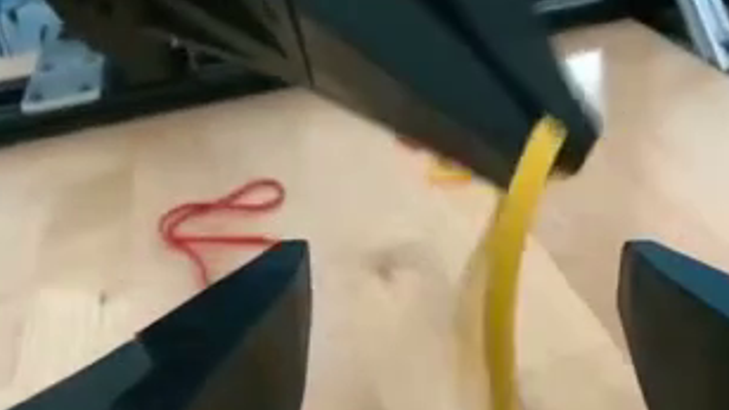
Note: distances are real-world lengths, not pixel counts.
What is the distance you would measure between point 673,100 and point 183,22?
405 mm

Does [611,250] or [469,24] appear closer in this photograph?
[469,24]

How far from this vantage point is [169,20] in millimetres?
115

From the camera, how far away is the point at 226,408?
0.071 metres

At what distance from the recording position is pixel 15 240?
41.5 centimetres

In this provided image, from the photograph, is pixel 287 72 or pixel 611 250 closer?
pixel 287 72

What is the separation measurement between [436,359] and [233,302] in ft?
0.753

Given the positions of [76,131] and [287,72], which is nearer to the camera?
[287,72]

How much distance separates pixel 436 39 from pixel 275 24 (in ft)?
0.067

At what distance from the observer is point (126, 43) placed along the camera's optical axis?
0.122 metres

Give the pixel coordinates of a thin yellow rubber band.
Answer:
(507, 278)

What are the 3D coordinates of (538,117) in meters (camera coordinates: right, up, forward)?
(0.020, 0.010, 0.085)

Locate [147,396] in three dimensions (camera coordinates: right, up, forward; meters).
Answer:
(-0.018, -0.016, 0.065)

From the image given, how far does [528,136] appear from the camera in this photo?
0.085 metres

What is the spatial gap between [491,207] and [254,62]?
0.944 feet

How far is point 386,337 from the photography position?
0.319 m

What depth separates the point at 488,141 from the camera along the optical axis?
85 mm

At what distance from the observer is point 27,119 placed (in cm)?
50.7
